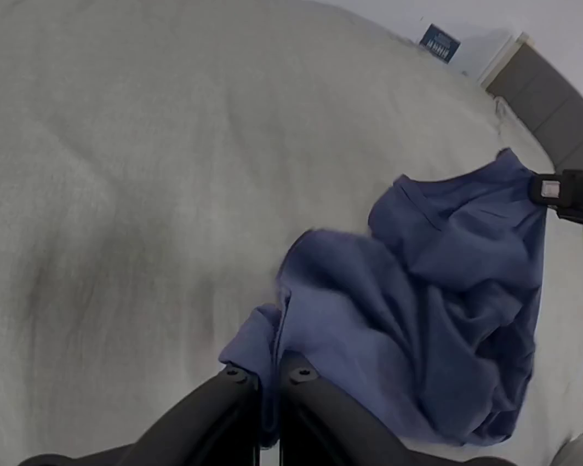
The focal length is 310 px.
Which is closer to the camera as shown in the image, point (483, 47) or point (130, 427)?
point (130, 427)

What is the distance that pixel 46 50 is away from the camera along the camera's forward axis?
0.237 metres

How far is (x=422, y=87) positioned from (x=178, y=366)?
2.388 ft

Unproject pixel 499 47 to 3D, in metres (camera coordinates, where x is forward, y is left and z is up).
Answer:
(0.972, -0.900, 0.768)

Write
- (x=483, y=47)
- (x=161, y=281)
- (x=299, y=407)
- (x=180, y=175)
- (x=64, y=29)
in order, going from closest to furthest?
1. (x=299, y=407)
2. (x=161, y=281)
3. (x=180, y=175)
4. (x=64, y=29)
5. (x=483, y=47)

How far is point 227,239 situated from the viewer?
22.8 cm

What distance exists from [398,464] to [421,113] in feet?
1.947

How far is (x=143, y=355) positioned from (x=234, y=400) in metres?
0.113

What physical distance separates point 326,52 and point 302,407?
582 millimetres

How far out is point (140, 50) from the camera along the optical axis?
0.977 feet

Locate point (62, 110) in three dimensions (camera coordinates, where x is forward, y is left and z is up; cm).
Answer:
(21.2, 20.4, 10.8)

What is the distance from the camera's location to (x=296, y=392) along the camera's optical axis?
0.082 metres

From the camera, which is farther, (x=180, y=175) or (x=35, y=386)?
(x=180, y=175)

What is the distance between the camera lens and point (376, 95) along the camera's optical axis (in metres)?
0.482

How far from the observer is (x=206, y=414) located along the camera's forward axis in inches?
2.79

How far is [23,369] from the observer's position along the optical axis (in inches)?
4.82

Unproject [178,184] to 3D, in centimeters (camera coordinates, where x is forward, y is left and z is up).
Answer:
(23.2, 8.9, 3.8)

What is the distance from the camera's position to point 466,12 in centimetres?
84.8

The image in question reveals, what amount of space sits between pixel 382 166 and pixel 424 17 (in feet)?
3.037

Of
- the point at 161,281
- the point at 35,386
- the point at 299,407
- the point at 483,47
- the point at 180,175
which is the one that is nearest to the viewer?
the point at 299,407

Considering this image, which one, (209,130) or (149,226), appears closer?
(149,226)

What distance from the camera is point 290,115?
1.121 ft

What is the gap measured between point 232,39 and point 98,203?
34.3 cm
